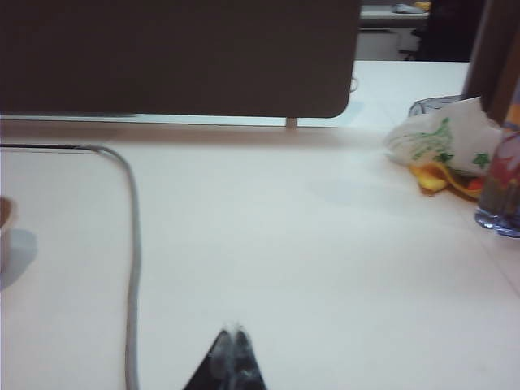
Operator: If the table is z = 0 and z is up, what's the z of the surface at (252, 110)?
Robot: 3.7 cm
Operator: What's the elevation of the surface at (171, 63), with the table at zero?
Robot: 11.6 cm
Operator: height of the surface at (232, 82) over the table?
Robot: 8.7 cm
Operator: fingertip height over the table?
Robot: 15.7 cm
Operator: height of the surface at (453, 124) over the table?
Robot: 8.4 cm
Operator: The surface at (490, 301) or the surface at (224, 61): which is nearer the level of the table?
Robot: the surface at (490, 301)
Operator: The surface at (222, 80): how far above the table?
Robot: 9.1 cm
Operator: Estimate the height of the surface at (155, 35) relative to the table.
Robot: 16.1 cm
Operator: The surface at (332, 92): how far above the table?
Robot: 7.3 cm
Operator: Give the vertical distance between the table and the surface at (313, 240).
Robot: 0.0 cm
